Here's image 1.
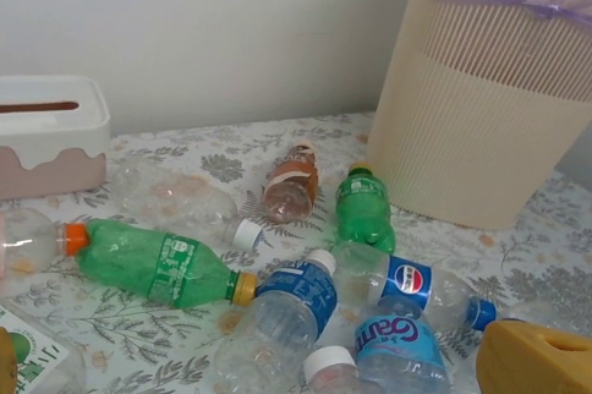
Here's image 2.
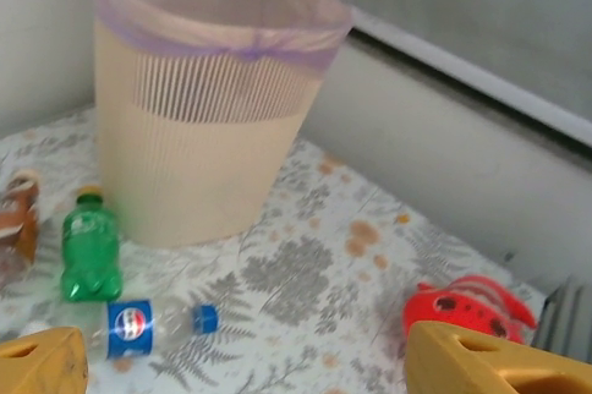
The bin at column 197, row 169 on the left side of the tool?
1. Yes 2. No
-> 1
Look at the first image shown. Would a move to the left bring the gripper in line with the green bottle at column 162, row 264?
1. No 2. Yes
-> 2
